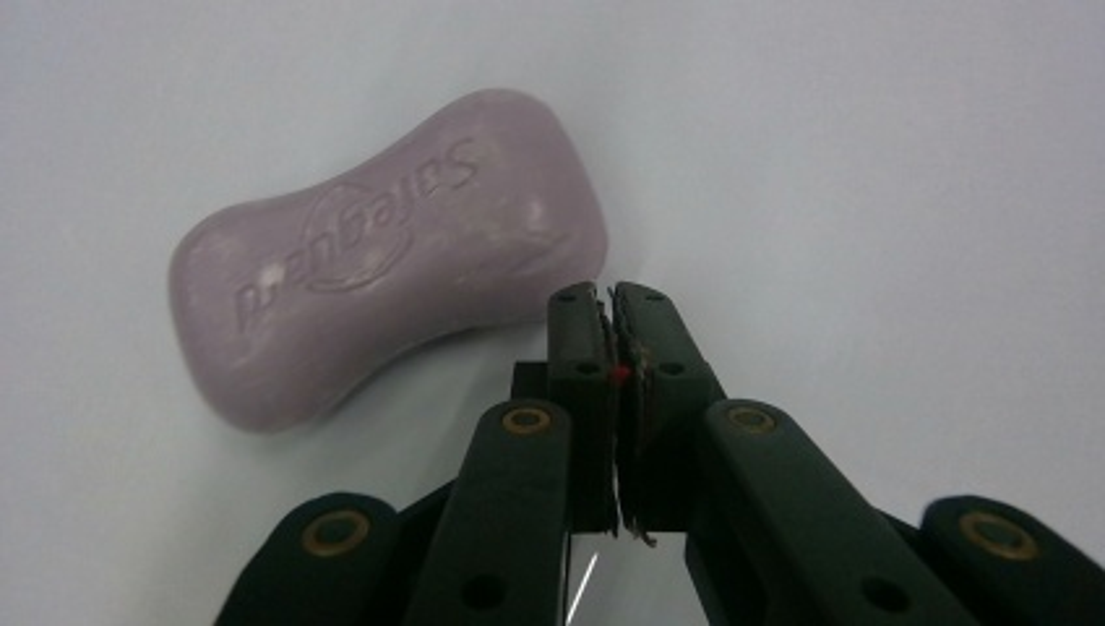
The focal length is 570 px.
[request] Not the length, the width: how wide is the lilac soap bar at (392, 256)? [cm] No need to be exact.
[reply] 4 centimeters
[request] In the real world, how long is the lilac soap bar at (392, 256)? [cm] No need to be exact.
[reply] 9 centimeters
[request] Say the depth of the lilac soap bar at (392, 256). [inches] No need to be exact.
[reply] 4 inches
